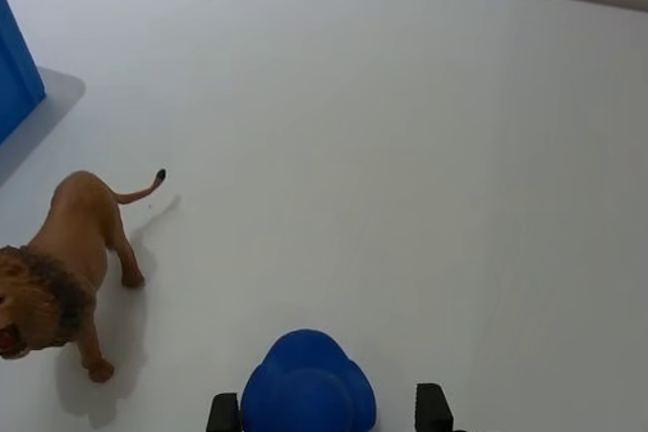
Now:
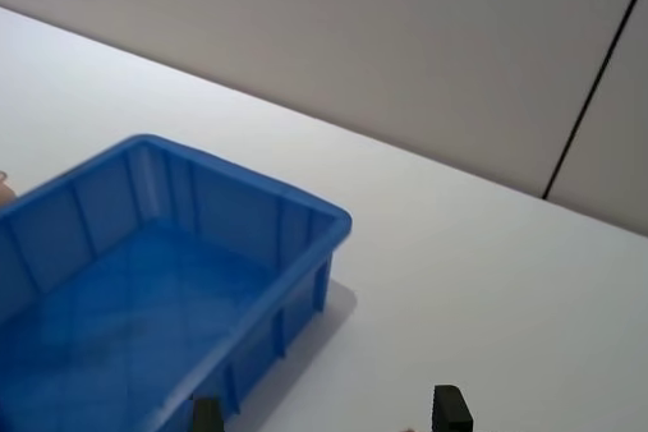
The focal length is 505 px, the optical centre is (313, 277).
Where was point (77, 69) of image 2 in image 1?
out of view
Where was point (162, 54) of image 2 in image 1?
out of view
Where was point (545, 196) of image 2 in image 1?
out of view
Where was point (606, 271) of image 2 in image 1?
[380, 12]
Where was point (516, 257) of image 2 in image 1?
[281, 15]
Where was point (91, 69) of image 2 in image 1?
out of view
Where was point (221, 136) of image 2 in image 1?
out of view
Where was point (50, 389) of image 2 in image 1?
out of view
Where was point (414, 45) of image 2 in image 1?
out of view
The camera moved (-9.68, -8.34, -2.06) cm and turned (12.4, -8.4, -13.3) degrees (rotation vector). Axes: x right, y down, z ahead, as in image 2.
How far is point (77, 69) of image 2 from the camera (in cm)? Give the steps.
In image 1: out of view, so can't triangulate
Estimated depth ≈ 58.9 cm
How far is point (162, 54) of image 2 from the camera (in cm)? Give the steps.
In image 1: out of view, so can't triangulate
Estimated depth ≈ 61.8 cm
